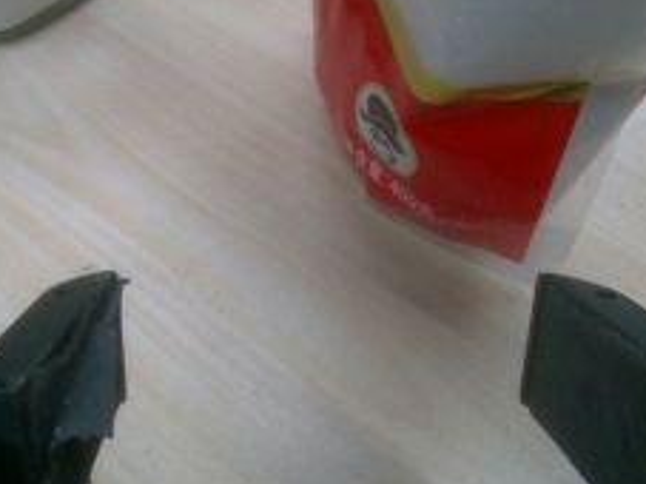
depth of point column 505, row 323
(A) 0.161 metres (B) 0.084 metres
A
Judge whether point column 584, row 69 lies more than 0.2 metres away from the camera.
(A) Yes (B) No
B
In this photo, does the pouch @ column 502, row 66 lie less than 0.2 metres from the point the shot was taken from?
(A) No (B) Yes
B
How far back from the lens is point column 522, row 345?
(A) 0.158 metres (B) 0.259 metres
A
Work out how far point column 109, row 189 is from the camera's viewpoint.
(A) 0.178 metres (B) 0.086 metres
A
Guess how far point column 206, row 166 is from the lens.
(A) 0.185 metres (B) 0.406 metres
A
